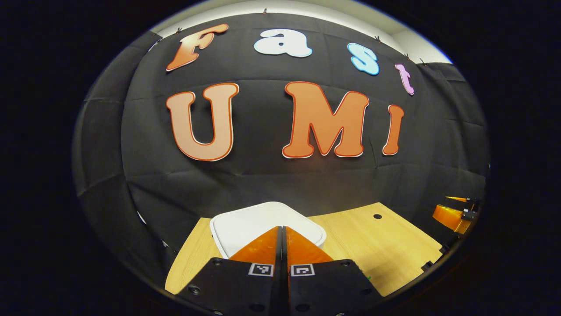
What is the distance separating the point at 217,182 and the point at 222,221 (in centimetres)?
32.8

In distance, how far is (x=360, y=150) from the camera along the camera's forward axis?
59.0 centimetres

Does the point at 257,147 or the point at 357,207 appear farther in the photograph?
the point at 357,207

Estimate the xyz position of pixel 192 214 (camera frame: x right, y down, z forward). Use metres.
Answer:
(-0.523, 0.352, 0.676)

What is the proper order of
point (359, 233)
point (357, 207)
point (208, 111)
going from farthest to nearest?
1. point (357, 207)
2. point (359, 233)
3. point (208, 111)

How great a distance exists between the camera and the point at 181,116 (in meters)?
0.44

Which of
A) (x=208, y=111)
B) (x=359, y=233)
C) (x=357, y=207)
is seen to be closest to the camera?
(x=208, y=111)

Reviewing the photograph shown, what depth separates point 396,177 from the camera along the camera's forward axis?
2.412 ft

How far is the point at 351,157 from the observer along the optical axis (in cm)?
60.2

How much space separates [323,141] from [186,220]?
3.020 ft

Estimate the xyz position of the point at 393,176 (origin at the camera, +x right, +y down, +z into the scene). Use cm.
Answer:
(78.4, 10.7, 72.2)

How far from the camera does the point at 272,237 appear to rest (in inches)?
5.09

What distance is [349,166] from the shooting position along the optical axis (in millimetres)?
622

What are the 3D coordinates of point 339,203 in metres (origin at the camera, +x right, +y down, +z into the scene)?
(0.342, 0.266, 0.724)

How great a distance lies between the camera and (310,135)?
531 mm

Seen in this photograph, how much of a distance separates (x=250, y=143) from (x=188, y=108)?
31.1cm

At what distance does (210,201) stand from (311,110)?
2.212 feet

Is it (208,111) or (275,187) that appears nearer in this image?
(208,111)

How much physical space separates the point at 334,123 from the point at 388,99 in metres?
0.44

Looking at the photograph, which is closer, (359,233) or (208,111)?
(208,111)

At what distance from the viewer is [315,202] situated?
69.2 centimetres

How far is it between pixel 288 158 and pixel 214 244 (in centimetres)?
58.7

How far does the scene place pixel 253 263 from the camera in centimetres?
7.0
